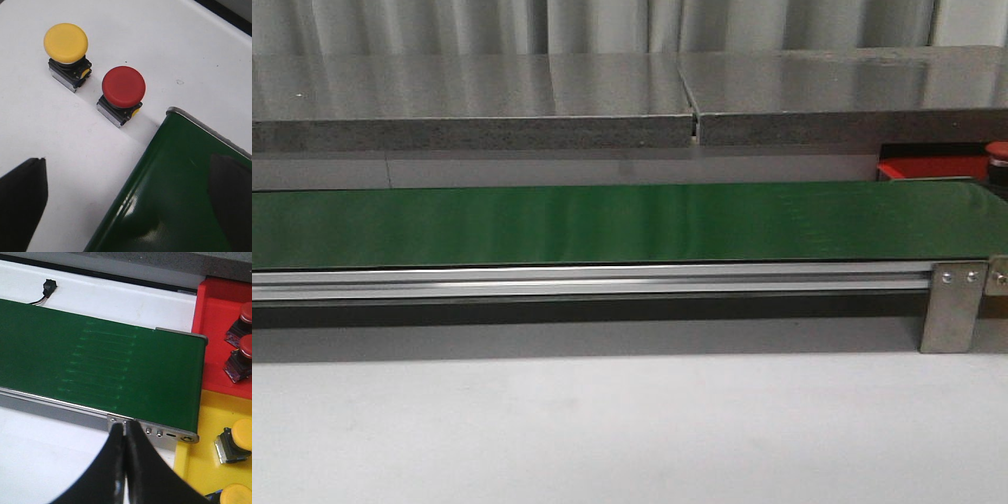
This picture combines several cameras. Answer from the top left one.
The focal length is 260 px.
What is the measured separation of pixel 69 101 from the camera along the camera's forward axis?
0.952 ft

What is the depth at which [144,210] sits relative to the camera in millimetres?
205

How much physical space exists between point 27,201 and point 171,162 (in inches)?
5.61

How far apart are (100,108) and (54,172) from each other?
8.1cm

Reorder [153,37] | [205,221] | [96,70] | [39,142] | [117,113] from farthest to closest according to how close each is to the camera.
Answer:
1. [153,37]
2. [96,70]
3. [39,142]
4. [117,113]
5. [205,221]

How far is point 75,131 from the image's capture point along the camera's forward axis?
0.927 ft

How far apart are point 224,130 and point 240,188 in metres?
0.23

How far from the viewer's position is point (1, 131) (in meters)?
0.27

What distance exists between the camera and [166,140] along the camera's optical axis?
0.727ft

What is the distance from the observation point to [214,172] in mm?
113

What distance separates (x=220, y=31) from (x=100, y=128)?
208 mm

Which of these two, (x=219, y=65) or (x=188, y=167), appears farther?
(x=219, y=65)

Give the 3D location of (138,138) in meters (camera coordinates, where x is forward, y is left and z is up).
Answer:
(0.289, -0.014, -0.014)

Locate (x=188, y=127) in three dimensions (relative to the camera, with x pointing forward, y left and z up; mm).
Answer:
(225, -54, -1)

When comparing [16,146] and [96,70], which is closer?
[16,146]

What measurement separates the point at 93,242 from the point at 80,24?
0.24 m

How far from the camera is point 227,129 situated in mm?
304

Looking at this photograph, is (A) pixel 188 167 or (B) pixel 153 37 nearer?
(A) pixel 188 167

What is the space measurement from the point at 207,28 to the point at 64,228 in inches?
11.60

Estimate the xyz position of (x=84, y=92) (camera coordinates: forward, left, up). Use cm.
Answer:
(29.5, 4.7, 3.9)

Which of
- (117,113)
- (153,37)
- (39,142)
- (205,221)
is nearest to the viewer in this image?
(205,221)

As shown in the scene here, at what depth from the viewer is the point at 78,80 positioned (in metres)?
0.26

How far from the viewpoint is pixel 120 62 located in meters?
0.31
